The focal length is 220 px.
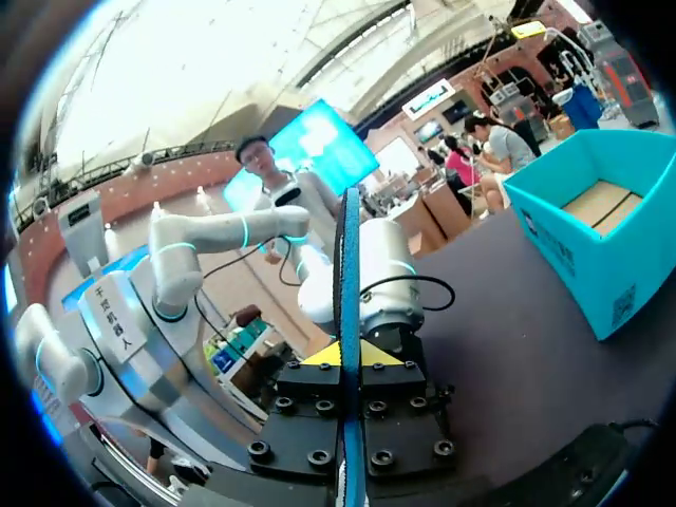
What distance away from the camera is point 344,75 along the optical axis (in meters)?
4.362

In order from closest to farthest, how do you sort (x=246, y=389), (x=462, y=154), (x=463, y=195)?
(x=246, y=389) → (x=462, y=154) → (x=463, y=195)

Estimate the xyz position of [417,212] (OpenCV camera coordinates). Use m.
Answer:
(0.766, -0.555, 2.504)

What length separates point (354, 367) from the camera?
8.7 centimetres

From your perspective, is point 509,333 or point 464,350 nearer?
point 509,333

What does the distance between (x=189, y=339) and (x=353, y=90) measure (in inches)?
259.24

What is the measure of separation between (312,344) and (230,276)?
145.8cm

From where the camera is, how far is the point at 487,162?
1495 millimetres

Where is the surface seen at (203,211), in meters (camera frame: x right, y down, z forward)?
(-2.187, -0.706, 2.677)

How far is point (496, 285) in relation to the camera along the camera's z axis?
0.373m

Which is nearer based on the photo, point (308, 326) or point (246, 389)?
point (246, 389)

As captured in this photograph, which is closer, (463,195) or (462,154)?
(462,154)

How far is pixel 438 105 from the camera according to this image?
491.7cm

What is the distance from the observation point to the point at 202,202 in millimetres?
2714

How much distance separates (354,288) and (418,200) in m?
2.851

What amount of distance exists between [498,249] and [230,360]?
74.90 inches

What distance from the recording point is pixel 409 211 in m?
2.460

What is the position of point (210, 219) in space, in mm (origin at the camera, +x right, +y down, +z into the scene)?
(-356, -102, 470)

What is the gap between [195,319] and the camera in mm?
569

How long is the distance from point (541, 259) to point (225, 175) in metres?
4.047

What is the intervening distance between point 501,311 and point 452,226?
9.135ft

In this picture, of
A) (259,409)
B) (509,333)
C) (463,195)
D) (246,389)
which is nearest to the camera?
(509,333)

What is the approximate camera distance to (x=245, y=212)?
0.552 metres
